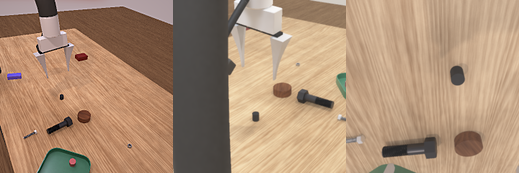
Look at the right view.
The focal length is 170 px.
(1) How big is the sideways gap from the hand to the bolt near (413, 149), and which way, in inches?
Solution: Something like 2.7 inches left.
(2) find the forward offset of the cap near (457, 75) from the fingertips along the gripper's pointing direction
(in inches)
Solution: Looks like 4.2 inches.
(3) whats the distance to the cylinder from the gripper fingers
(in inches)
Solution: That's about 6.6 inches.
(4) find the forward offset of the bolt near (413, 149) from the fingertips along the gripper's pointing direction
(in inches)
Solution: Estimated 4.3 inches.
